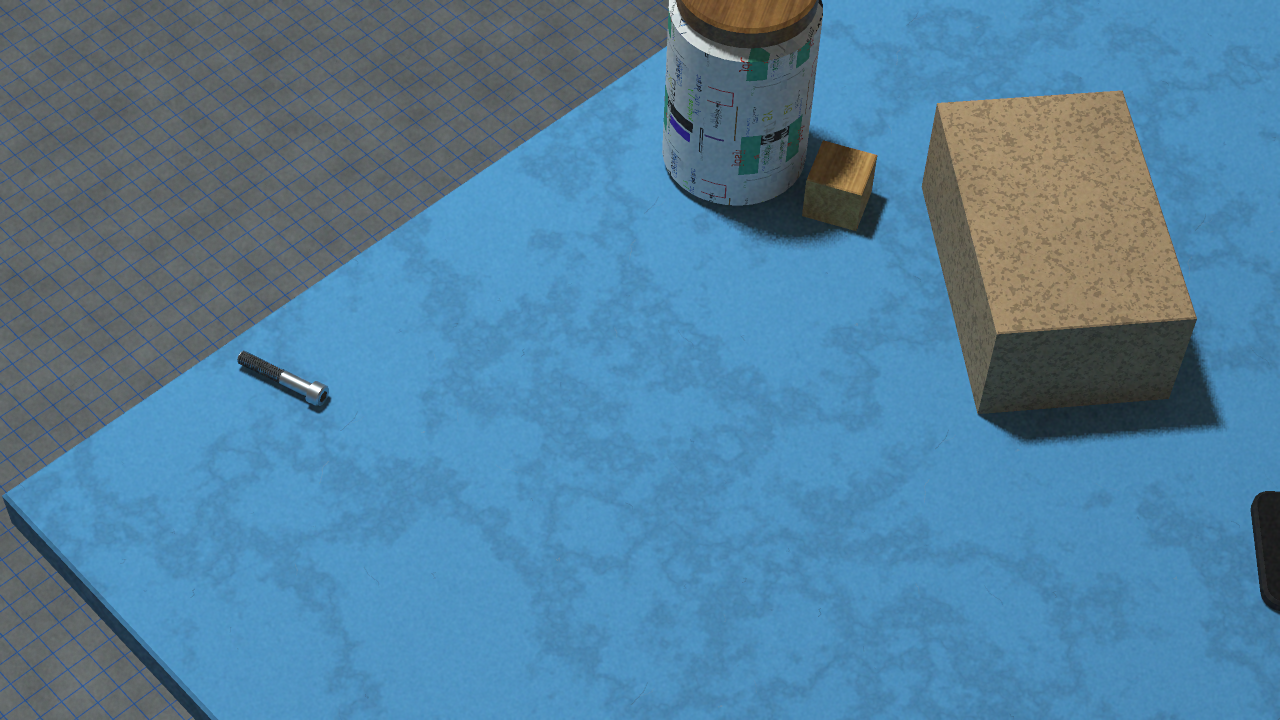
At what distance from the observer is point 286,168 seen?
254.0 cm

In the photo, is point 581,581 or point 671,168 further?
point 671,168

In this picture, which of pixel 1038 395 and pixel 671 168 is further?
pixel 671 168

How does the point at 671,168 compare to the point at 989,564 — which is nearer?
the point at 989,564

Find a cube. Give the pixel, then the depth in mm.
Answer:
[839,185], 1282 mm

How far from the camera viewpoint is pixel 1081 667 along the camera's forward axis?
44.77 inches

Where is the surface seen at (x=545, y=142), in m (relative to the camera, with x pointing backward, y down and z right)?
(-1.340, -0.128, -0.056)

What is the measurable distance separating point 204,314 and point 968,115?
4.339 feet

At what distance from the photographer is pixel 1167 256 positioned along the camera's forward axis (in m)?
1.204

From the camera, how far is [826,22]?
140.5cm

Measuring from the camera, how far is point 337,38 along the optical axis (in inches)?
104.82

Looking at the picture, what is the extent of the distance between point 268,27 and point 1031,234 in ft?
5.339

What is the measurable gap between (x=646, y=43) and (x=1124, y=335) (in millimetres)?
1546

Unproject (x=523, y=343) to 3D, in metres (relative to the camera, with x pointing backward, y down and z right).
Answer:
(-1.251, -0.009, -0.064)

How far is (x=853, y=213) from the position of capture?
50.89 inches

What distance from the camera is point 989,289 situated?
118.8 centimetres

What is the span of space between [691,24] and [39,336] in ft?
4.450

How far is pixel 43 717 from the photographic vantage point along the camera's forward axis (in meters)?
2.126
